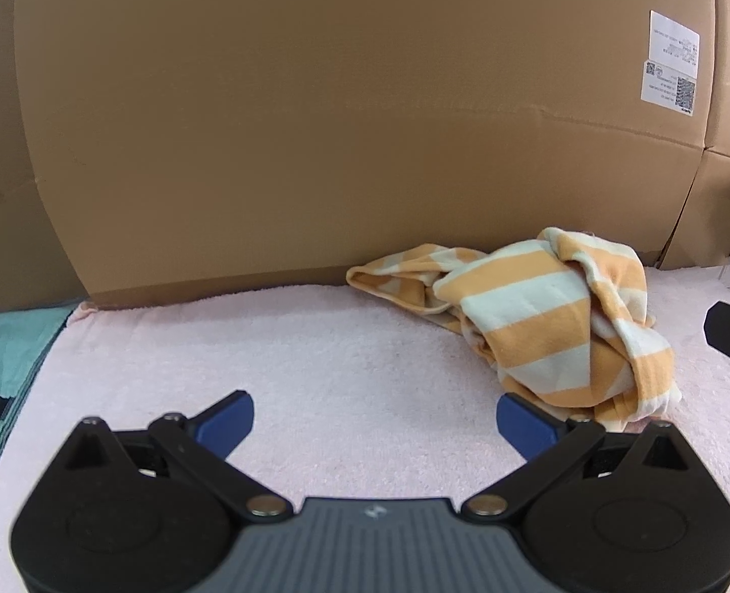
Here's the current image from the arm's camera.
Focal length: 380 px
Operator: Please tell me the depth of the spot at 252,24 as seen from the camera.
Robot: 19.7 centimetres
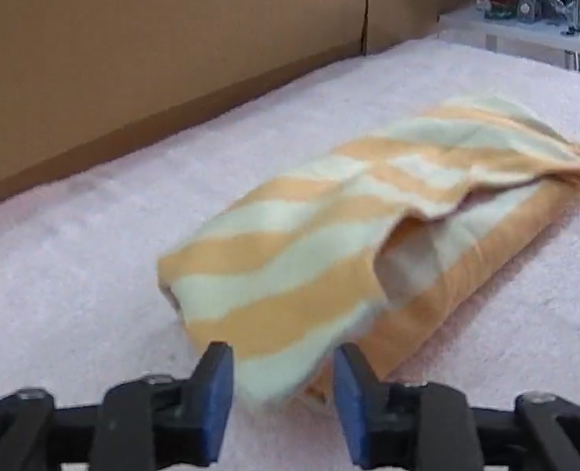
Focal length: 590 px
Operator: Please tell me the depth of the spot at 60,24 as seen from the camera.
Robot: 37.3 centimetres
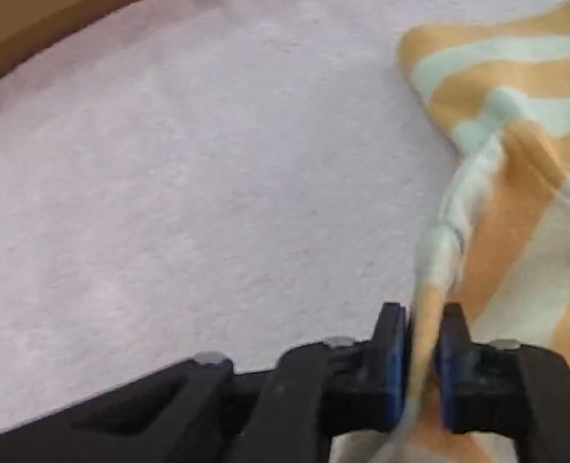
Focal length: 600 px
Operator: Please tell me the depth of the spot at 192,309 as seen from the camera.
Robot: 22.0 centimetres
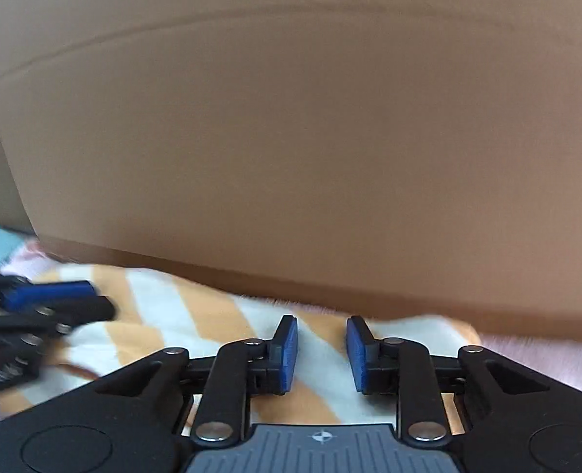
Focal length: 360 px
Operator: Please tell me the depth of the spot at 141,119 as seen from the camera.
Robot: 21.8 centimetres
